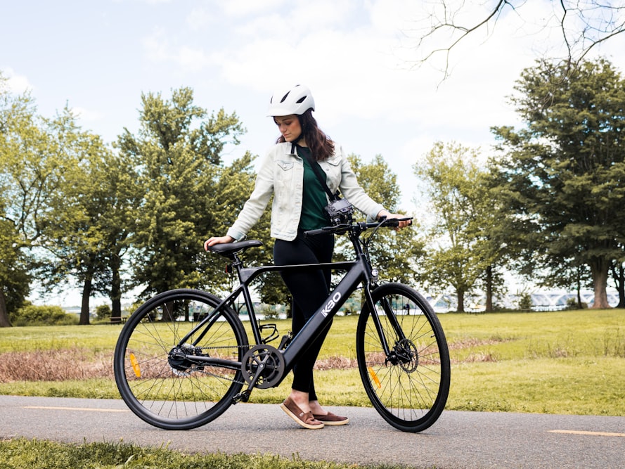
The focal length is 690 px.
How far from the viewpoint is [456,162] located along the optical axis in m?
50.8

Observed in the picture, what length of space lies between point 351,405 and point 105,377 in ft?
14.4

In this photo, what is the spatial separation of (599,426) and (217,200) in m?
34.4

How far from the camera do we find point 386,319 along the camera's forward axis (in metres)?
4.21

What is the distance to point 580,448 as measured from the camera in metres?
3.75

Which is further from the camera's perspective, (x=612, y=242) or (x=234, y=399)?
(x=612, y=242)

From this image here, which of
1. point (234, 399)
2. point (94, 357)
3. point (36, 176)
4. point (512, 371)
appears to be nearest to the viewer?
point (234, 399)

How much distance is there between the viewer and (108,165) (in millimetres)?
41382

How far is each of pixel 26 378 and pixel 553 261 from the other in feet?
119

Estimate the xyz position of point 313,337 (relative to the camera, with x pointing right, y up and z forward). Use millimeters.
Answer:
(9, -642, 4278)

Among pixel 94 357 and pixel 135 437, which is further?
pixel 94 357

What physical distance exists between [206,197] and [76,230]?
972 cm

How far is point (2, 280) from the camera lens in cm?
3643

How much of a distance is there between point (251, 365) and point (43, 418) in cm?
173

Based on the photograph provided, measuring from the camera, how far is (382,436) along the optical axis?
13.3ft

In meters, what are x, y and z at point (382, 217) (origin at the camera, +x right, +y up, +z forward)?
(0.45, 0.11, 4.37)

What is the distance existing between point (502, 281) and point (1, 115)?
1369 inches

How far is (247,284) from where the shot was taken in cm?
454

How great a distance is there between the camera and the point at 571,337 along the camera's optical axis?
1628 centimetres

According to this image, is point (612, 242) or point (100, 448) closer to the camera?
point (100, 448)

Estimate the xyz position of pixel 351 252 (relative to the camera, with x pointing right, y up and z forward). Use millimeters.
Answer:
(2487, -1176, 44308)

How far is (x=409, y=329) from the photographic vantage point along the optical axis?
4.10 m

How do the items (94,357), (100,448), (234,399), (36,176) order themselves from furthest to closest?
1. (36,176)
2. (94,357)
3. (234,399)
4. (100,448)
